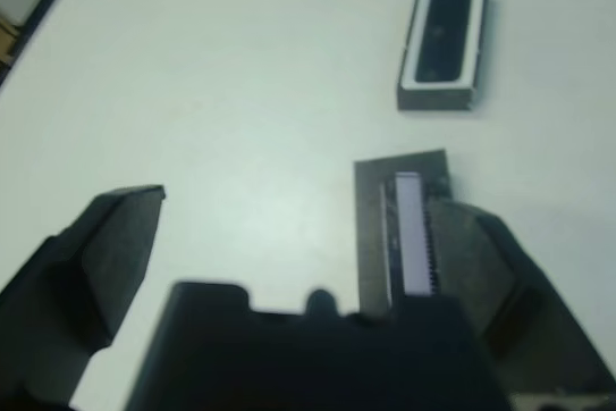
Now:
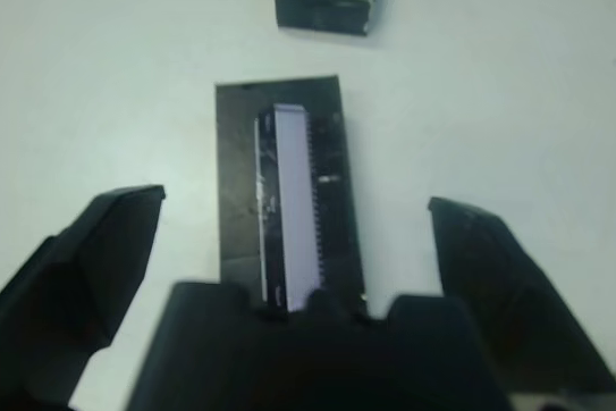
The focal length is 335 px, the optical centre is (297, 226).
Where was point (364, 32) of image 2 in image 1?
[469, 108]
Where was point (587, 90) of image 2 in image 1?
out of view
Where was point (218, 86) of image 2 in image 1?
[356, 162]
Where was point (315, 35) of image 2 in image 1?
[428, 115]
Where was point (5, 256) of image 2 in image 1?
[216, 273]
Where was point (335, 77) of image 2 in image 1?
[442, 150]
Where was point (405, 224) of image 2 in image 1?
hidden
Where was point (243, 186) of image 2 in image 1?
[373, 231]
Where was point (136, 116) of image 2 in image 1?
[297, 182]
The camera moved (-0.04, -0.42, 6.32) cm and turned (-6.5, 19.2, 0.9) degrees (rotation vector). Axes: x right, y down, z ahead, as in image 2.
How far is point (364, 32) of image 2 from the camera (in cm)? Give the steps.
Match in image 1: (469, 108)
Lens distortion: small
Without the rotation = (469, 108) rotated by (6.5, -19.2, -0.9) degrees = (346, 76)
Shift in y = 76 - 32 = 44 px
Pixels from centre = 76 - 226 = -150 px
Depth = (focal length * move down - pixels from centre * move ahead) / shift = (335 * (-0.42) - (-150) * 6.32) / 44 = (-140.7 - (-948)) / 44 = 807.3 / 44 = 18.3 cm
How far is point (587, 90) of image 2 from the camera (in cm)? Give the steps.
Match in image 1: out of view, so can't triangulate
Estimated depth ~ 17.1 cm
